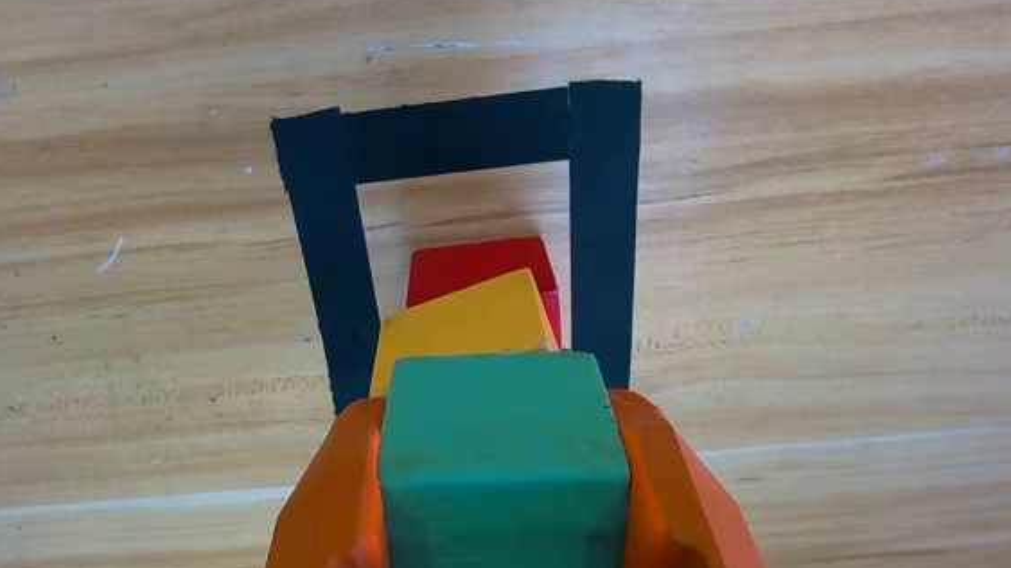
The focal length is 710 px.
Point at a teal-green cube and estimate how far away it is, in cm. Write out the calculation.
Location: (501, 450)
Endpoints: (381, 484), (629, 474)
Span in pixels = √((629 − 381)² + (484 − 474)²) = 248 px
Real span ≈ 3.8 cm
Distance = focal length × real span / span in pixels = 710 × 3.8 / 248 = 10.9 cm
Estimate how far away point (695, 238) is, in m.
0.21
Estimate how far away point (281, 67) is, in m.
0.19
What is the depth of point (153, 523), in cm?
27.5
